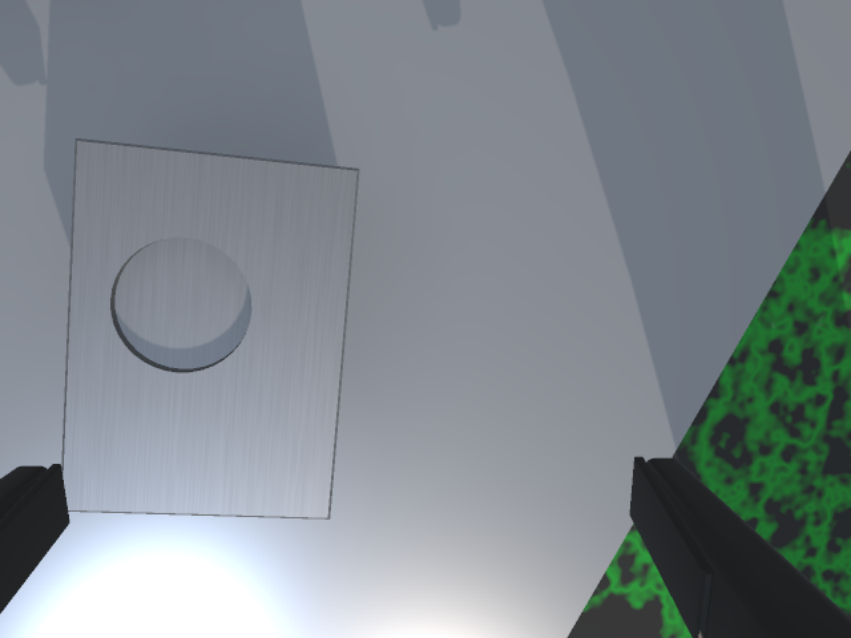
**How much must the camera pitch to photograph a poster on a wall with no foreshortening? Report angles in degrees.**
78

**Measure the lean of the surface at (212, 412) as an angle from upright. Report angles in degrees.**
90

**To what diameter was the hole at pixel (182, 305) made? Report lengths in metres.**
0.025

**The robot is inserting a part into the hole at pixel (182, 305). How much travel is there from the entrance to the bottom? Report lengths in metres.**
0.004

